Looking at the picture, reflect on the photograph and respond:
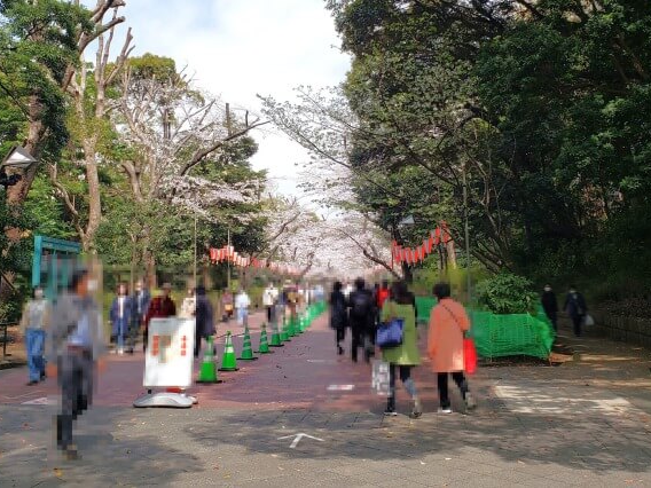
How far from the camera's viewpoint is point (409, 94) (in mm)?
20738

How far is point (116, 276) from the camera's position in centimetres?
716

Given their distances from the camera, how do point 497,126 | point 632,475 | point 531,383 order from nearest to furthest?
point 632,475
point 531,383
point 497,126

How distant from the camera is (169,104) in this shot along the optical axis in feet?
118

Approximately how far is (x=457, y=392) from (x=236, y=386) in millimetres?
3680

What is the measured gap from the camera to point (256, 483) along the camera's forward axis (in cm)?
524

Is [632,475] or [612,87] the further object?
[612,87]

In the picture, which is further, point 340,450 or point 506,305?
point 506,305

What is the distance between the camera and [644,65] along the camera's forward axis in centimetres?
1302

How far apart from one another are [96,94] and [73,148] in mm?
2566

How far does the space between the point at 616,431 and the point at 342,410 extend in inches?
129

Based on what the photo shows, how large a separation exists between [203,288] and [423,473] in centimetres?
912

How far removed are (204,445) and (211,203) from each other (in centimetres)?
3637

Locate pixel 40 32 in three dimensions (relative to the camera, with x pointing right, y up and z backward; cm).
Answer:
(-796, 591, -1802)

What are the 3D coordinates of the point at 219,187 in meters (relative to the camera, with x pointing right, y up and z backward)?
(-6.85, 3.66, -41.82)

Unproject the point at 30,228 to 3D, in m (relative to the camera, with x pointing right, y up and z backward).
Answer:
(-8.38, 0.44, -18.31)

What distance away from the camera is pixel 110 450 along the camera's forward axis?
6.36 meters

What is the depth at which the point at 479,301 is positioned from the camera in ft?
48.6

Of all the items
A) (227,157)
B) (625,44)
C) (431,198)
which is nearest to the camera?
(625,44)

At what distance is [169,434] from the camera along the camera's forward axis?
23.4ft

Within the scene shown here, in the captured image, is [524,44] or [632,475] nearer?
[632,475]

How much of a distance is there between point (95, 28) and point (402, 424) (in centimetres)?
1880

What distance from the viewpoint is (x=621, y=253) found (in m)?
17.7
